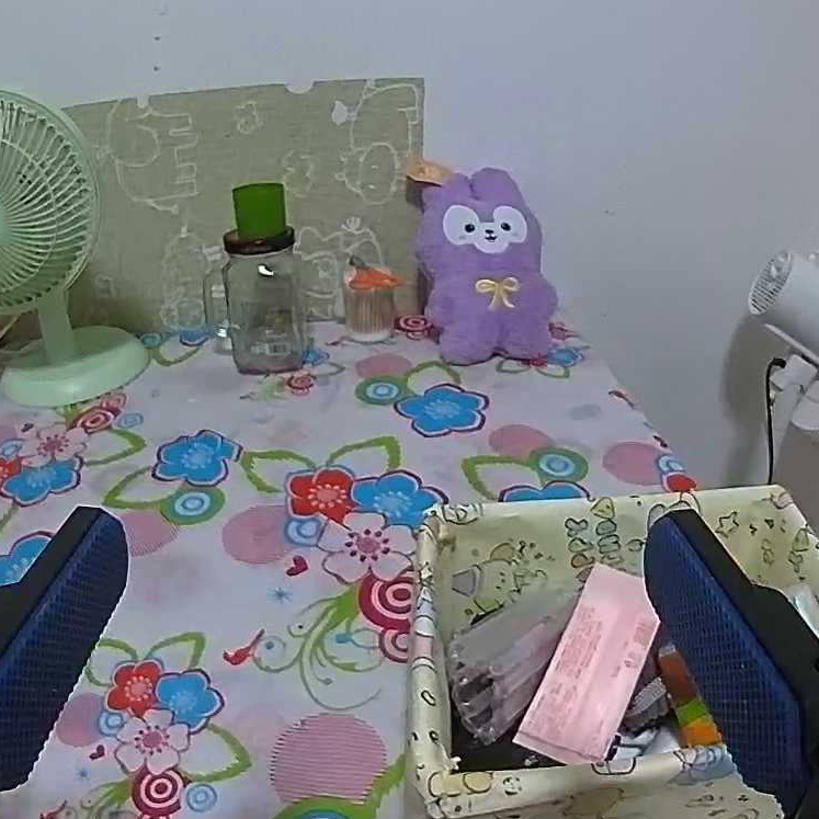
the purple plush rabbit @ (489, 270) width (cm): 12.5
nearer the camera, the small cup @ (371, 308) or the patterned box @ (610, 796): patterned box
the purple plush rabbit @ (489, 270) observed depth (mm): 691
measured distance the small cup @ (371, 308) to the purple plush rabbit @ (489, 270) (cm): 13.9
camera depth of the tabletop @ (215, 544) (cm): 44.8
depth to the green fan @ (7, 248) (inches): 21.1
